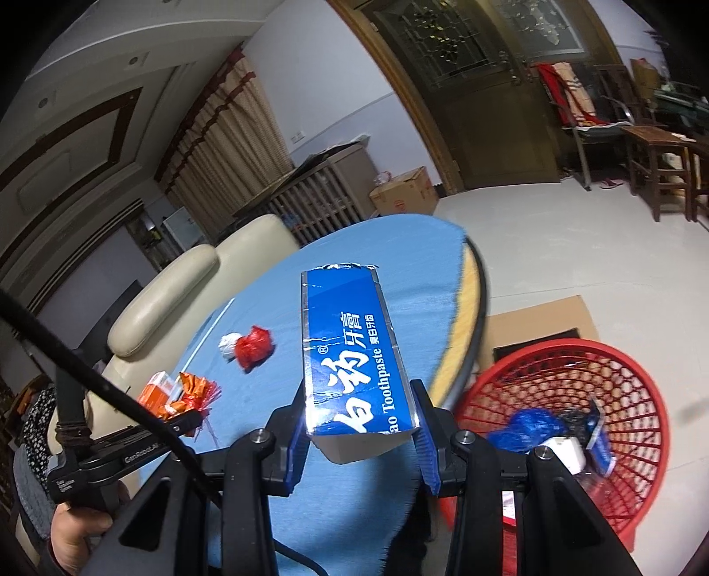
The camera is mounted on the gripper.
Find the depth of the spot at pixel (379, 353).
10.8 centimeters
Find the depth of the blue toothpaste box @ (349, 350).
10.9 centimeters
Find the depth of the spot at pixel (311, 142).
250.6 centimeters
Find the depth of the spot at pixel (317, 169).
199.2 centimeters
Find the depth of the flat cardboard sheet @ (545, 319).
40.5 centimeters
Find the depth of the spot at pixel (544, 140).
145.9 centimeters
